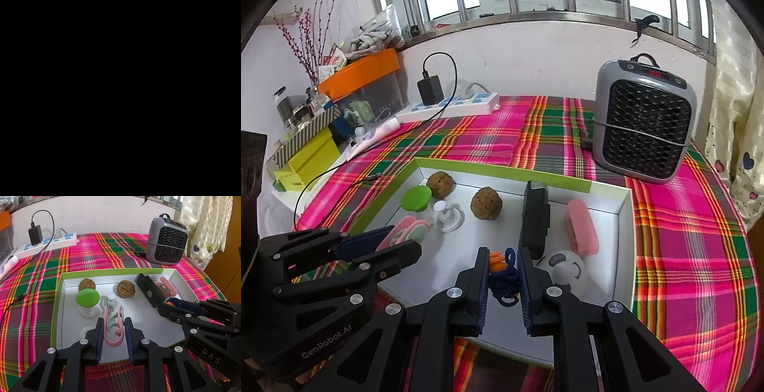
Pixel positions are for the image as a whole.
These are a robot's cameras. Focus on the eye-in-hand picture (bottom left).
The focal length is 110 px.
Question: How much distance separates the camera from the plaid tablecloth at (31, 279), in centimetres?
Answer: 19.2 centimetres

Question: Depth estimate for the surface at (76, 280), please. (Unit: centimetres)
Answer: 18.4 centimetres

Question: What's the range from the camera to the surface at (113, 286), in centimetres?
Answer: 20.7 centimetres

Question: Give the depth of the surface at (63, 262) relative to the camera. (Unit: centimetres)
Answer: 24.1 centimetres

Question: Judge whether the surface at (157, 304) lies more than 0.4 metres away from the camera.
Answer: no

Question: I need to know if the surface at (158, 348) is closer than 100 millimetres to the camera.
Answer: yes

